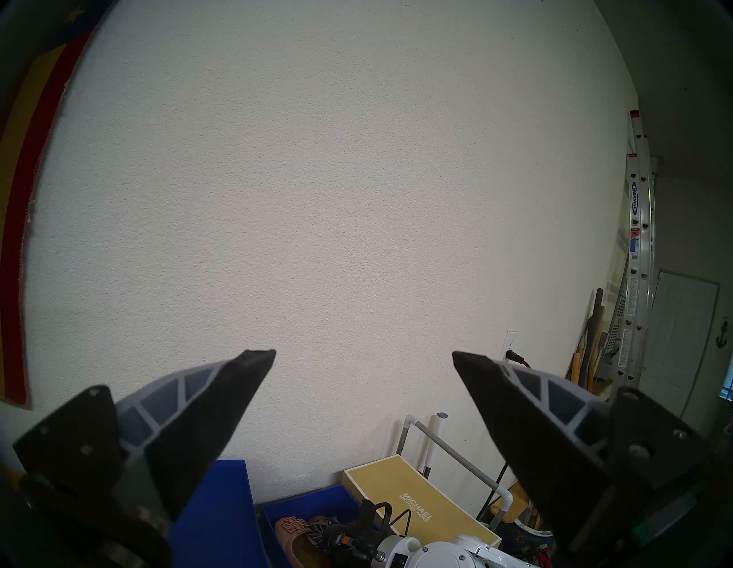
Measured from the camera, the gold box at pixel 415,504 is 46.0 centimetres away.
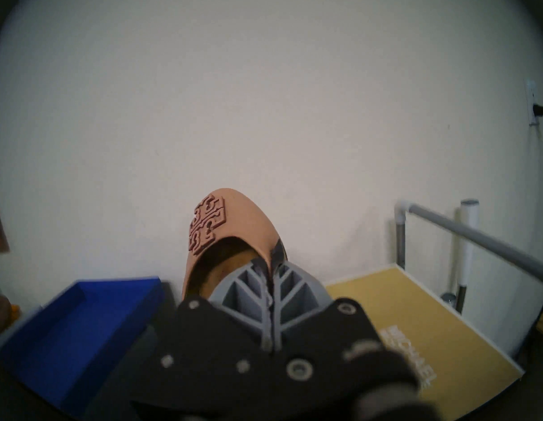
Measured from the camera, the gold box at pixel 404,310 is 21.8 centimetres away.
